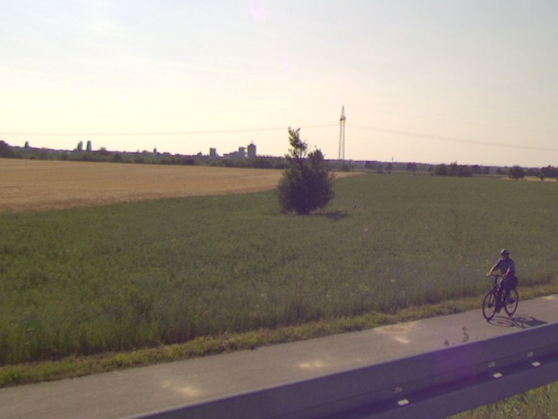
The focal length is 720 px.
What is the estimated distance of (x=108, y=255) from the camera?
24942 mm

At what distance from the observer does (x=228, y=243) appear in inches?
1153

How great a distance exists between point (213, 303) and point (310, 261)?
9.43 m

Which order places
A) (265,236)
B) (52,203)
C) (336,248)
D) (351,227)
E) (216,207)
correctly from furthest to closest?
(216,207) → (52,203) → (351,227) → (265,236) → (336,248)

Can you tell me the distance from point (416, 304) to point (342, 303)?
8.28ft

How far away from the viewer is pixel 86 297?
50.5ft

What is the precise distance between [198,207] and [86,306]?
4000cm

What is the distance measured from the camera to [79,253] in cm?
2515

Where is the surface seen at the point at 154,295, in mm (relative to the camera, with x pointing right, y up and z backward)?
(-2715, -1819, -16261)

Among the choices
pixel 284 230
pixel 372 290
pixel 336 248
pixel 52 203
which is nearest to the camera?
pixel 372 290

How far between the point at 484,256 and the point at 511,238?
36.5ft

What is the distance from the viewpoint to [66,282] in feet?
61.5

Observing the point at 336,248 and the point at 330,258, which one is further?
the point at 336,248

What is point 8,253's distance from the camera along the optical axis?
2442 centimetres

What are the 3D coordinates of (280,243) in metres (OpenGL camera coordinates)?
(0.12, -1.34, -30.04)

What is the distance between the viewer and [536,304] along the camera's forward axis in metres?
20.3

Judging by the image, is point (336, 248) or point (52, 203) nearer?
point (336, 248)

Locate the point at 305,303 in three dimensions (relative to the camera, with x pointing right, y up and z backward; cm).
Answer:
(67, -217, -1740)

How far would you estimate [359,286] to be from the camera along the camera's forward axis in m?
19.7

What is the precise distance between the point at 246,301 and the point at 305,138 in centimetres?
4040

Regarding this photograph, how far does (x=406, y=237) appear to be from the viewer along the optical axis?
36966 mm

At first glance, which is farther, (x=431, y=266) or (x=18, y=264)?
(x=431, y=266)

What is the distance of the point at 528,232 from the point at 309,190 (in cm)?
1820
